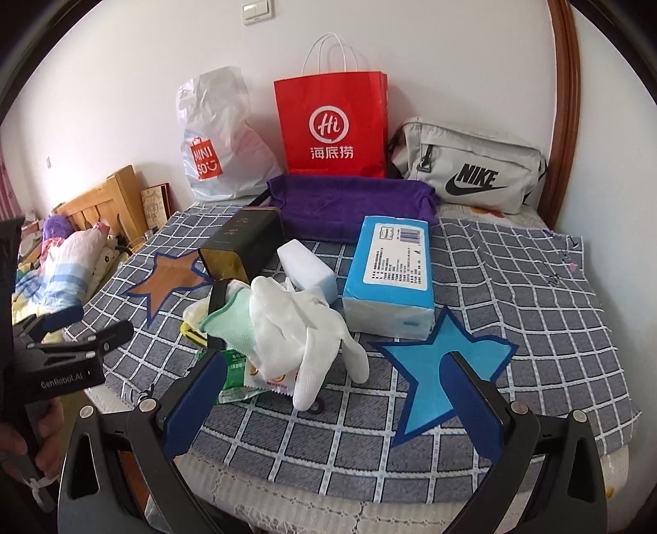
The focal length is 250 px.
Question: Scanning the photo bottom row first and moving up, which gets encountered earlier, the blue star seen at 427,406 or the white sponge block seen at 306,271?
Answer: The blue star

Question: If a cover slid in from the right edge of the image, would the blue star be hidden before or after the green packet seen at 233,392?
Answer: Before

Question: In the camera image, the blue star is absent from which side of the green packet seen at 233,392: left or right?
Answer: Left

